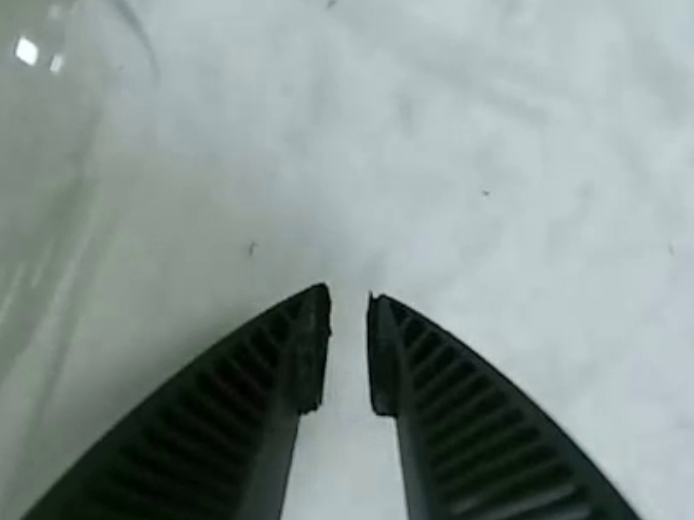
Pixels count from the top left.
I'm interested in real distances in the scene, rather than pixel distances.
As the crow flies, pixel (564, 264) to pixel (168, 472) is 8.2 centimeters.
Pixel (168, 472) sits 9.3 centimeters from the camera.
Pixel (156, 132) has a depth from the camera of 13.2 centimeters.
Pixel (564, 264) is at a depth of 14.1 centimeters.
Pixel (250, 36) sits 13.4 centimeters from the camera.
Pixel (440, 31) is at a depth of 13.8 centimeters.
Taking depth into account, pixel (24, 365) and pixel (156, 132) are 4.4 centimeters apart.
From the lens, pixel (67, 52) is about 13.0 centimeters away.
